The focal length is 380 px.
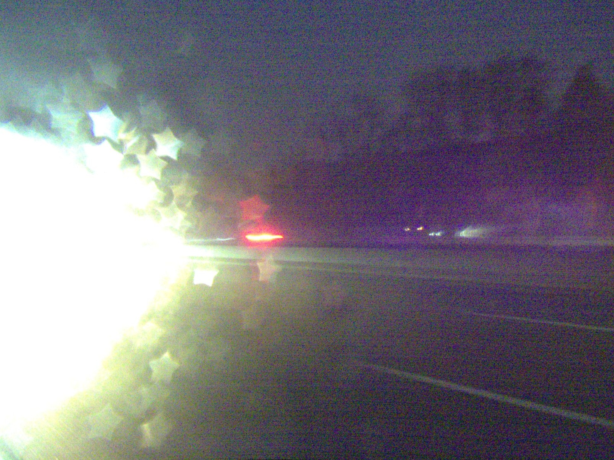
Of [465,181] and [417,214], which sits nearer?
[465,181]

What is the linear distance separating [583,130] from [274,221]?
36.9 meters

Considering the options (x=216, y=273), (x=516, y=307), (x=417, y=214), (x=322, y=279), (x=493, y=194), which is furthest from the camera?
(x=417, y=214)

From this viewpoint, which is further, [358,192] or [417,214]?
[358,192]

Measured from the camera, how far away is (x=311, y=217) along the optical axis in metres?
50.4

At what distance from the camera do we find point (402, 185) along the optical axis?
1706 inches

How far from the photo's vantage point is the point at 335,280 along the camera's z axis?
12338 millimetres

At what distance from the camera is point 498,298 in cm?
886

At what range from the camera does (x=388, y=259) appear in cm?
1398

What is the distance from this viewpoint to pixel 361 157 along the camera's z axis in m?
51.7

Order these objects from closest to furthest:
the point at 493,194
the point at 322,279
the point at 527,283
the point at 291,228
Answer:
the point at 527,283 → the point at 322,279 → the point at 493,194 → the point at 291,228

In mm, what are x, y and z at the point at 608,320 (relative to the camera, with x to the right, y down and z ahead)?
(4912, 1439, 6606)

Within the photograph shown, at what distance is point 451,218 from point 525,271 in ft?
95.3

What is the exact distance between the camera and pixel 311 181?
187 feet

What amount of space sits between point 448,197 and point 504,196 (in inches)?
294

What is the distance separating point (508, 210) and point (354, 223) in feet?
52.7

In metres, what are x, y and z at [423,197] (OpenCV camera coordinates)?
(12.26, -3.35, 41.51)

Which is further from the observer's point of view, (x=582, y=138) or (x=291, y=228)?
(x=291, y=228)

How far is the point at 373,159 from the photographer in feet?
189

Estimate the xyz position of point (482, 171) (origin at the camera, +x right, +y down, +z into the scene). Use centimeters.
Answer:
(1789, -587, 4045)

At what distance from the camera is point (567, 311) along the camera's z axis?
739 cm

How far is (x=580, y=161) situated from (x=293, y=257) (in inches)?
1334

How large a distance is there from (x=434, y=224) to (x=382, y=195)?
24.5ft
